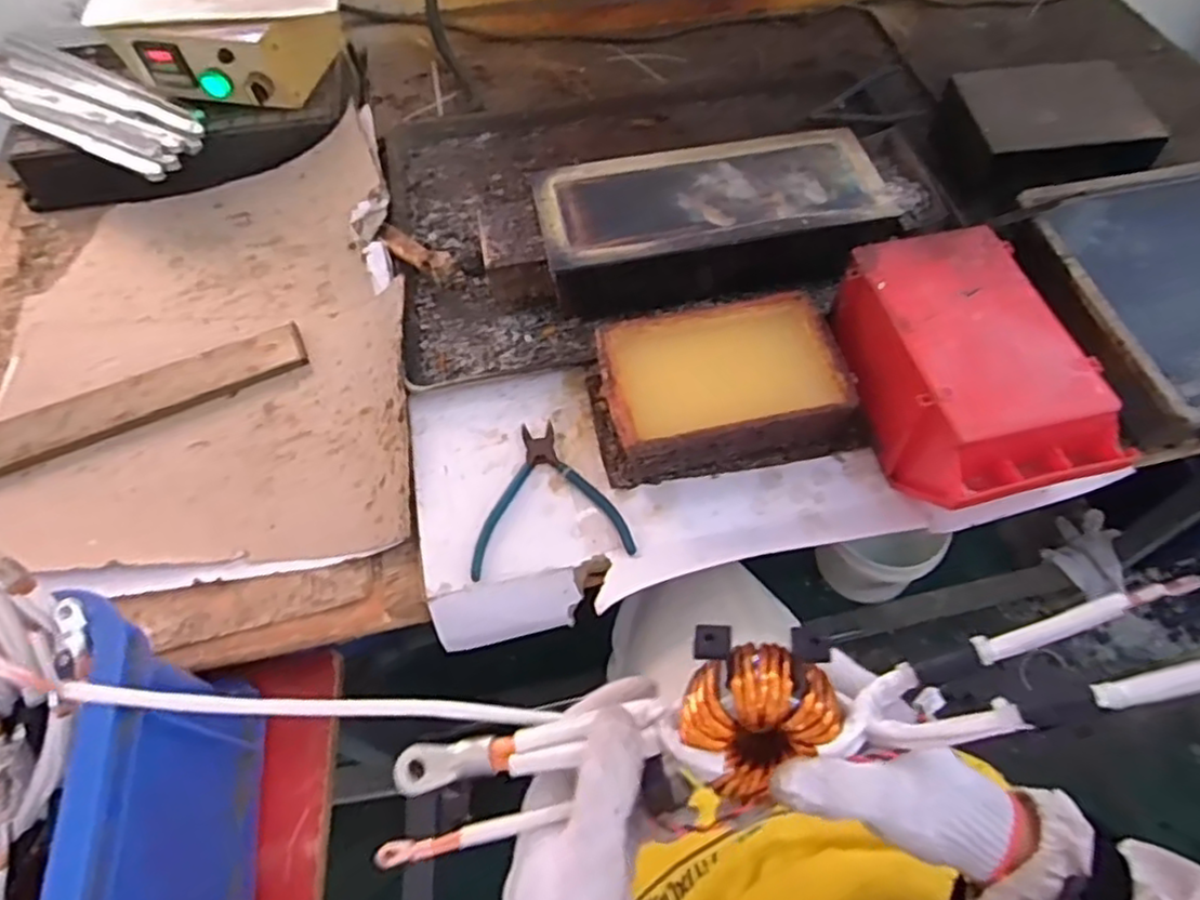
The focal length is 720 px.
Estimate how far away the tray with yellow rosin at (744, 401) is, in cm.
62.8
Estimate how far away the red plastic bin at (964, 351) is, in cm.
60.4
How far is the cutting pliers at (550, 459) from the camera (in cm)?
60.1
